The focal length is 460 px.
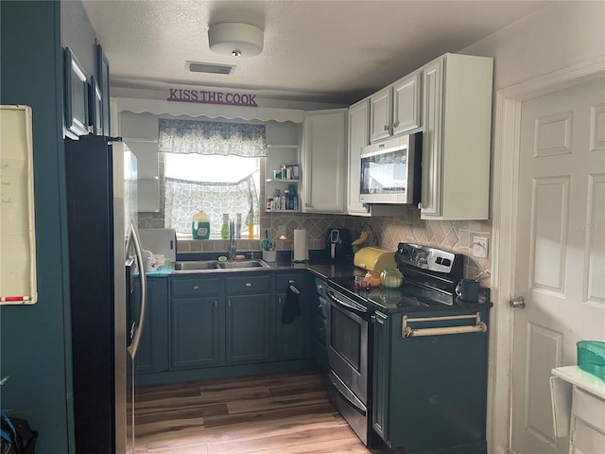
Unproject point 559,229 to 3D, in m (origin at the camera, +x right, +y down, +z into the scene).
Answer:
(1.27, 0.01, 2.27)

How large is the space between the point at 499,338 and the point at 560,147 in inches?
42.0

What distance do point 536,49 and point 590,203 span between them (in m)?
0.81

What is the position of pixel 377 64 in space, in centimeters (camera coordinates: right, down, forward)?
(53, -115, 325)

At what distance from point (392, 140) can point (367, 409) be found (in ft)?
5.37

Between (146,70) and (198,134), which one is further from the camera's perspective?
(198,134)

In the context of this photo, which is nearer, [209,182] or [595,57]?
[595,57]

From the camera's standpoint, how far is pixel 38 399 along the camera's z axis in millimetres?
1748

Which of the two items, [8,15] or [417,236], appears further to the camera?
[417,236]

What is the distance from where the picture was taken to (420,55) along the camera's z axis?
3.02 m

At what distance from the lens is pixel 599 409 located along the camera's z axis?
5.49 ft

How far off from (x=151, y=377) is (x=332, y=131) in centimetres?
251

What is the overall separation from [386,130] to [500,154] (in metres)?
0.85

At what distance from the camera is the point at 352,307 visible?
111 inches

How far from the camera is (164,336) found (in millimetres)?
3580

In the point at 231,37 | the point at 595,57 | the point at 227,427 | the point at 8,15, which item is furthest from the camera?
the point at 227,427

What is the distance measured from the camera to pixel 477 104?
100 inches

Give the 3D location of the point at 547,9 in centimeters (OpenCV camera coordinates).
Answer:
(118, -104, 221)

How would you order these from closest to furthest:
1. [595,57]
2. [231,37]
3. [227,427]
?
[595,57] < [231,37] < [227,427]

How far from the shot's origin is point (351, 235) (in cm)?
448

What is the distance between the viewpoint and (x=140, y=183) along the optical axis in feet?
13.0

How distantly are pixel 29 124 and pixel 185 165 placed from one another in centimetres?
256

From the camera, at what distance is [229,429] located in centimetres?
295
